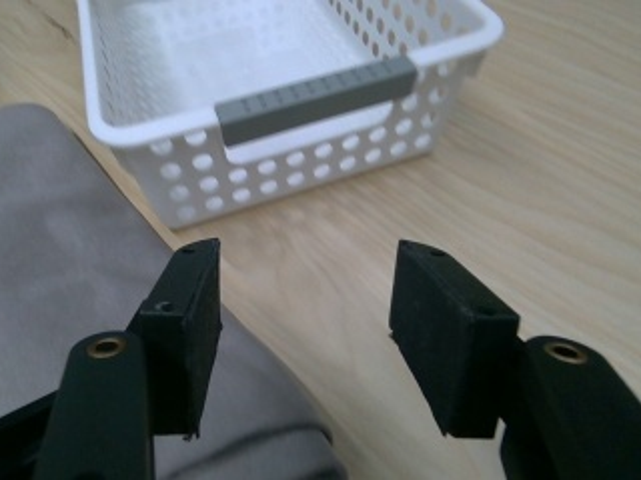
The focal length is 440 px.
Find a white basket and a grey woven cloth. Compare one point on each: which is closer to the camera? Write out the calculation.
White basket: at (207, 69), depth ≈ 29.9 cm
Grey woven cloth: at (3, 263), depth ≈ 17.5 cm
Depths: 17.5 < 29.9
Closer: grey woven cloth
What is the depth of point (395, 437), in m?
0.16
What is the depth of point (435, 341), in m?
0.08
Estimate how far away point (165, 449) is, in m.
0.14
